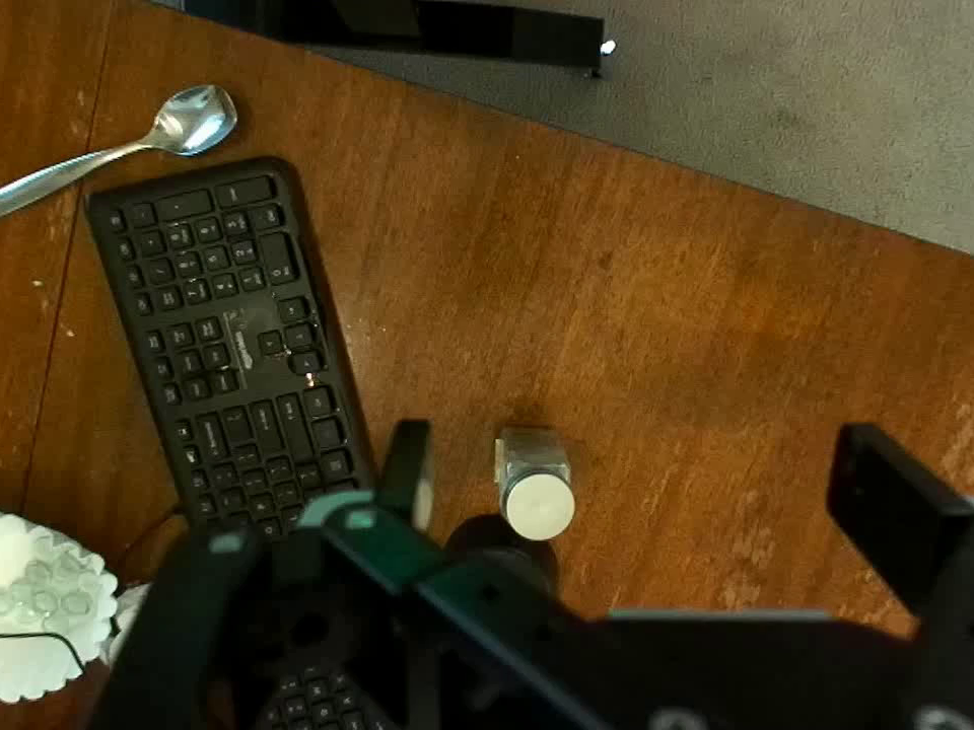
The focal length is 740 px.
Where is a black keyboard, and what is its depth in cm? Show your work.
Location: (238, 324)
Endpoints: (142, 379), (336, 323)
Span in the image = √((336 - 142)² + (379 - 323)²) = 202 px
True span ≈ 13.7 cm
Depth = focal length × true span / span in the image = 740 × 13.7 / 202 = 50.2 cm
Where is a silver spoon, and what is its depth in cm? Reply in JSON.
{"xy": [194, 122], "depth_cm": 48.4}
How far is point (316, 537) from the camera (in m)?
0.11
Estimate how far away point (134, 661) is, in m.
0.09
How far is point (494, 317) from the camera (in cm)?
53.3
